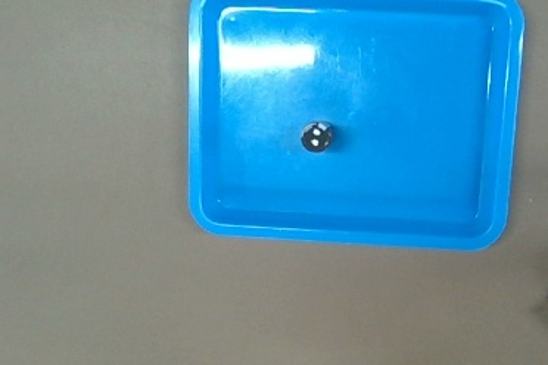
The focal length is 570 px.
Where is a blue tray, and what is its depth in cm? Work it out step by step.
Location: (405, 68)
Edge pixels: (189, 102), (514, 121)
Apparent size = sqrt((514 - 189)**2 + (121 - 102)**2) = 326 px
Real size ~ 33.4 cm
Depth = focal length * real size / apparent size = 570 * 33.4 / 326 = 58.4 cm
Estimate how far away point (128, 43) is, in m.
0.60
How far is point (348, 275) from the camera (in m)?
0.64
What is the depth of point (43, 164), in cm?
63.0
